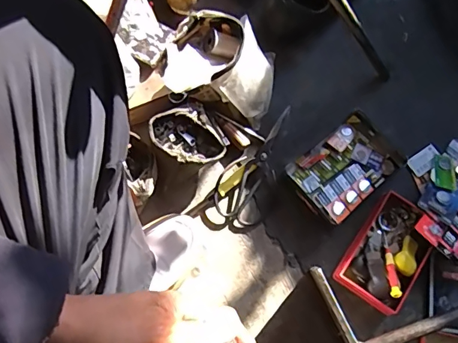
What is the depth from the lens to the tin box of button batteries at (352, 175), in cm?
70.4
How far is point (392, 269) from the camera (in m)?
0.645
